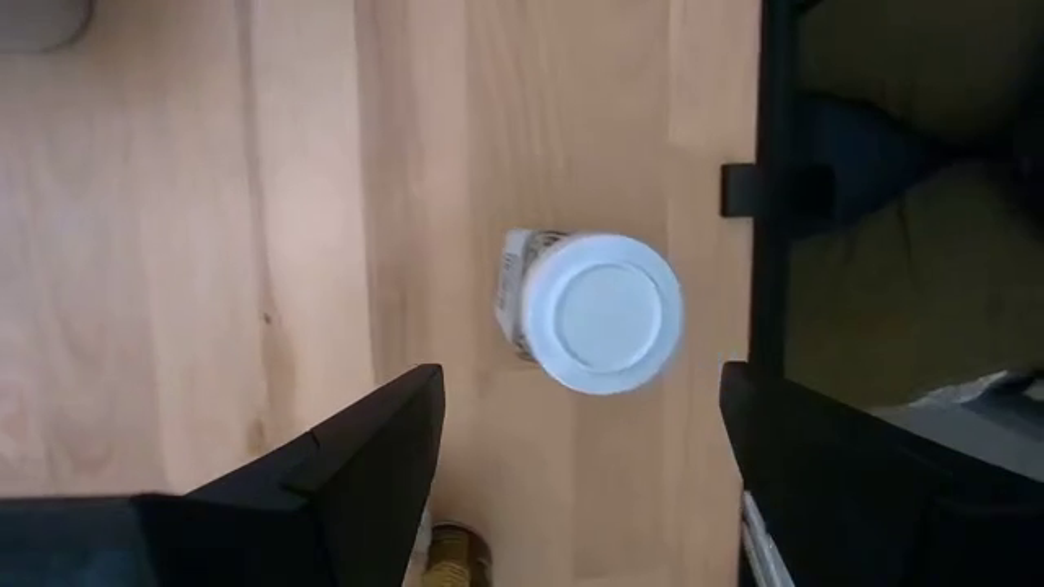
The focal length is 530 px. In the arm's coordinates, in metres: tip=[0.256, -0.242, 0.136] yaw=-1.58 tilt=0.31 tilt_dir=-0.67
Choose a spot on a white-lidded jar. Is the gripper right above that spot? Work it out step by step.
White-lidded jar: at (589, 295)
Spot straight below the gripper: (541, 358)
Error right in the image ≈ 0.014 m
Error up in the image ≈ 0.016 m
Image right, in the arm's axes = (cos(yaw), sin(yaw)) = (cos(-1.58), sin(-1.58)) = (-0.009, -1.000)
Image up, in the arm's axes = (-sin(yaw), cos(yaw)) = (1.000, -0.009)
Move = error right × image right + error up × image up = 0.014 × (-0.009, -1.000) + 0.016 × (1.000, -0.009) = (0.016, -0.014) m
New position = tip + move = (0.256, -0.242) + (0.016, -0.014) = (0.272, -0.256) m
Length of the move = √(0.016² + (-0.014)²) = 0.021 m
Lined up (within 0.02 m)? 0.021 ≥ 0.02, so no
